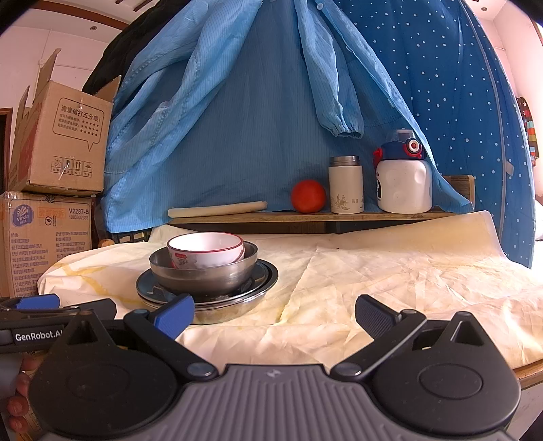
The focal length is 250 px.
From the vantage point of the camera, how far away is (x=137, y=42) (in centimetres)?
46.3

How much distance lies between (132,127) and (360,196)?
0.490m

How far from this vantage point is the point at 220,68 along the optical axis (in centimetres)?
43.5

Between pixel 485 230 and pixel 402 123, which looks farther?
pixel 402 123

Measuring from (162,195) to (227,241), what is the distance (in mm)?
343

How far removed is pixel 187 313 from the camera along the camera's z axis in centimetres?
11.8

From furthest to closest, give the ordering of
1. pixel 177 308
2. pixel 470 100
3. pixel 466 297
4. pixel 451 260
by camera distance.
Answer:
pixel 470 100 → pixel 451 260 → pixel 466 297 → pixel 177 308

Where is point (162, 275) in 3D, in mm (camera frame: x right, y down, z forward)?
(-116, 39, 240)

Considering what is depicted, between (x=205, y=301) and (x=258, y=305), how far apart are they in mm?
64

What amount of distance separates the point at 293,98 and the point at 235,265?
1.303ft

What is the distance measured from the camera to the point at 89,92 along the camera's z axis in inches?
20.14

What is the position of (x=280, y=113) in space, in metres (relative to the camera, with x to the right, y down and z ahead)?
(0.013, -0.271, 0.506)

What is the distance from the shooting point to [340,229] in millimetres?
495

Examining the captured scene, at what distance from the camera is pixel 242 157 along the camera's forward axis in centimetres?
55.7

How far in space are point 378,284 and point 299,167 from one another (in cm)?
31.6

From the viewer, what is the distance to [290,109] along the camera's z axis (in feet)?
1.578

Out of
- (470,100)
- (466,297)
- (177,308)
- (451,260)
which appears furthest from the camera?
(470,100)

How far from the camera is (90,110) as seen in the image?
340 mm

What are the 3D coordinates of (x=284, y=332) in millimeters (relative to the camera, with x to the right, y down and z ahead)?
(8, 75, 188)

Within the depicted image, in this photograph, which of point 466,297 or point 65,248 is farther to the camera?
point 65,248

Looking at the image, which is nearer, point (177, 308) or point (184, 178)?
point (177, 308)

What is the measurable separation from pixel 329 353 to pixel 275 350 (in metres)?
0.038

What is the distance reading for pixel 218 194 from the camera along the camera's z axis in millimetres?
585
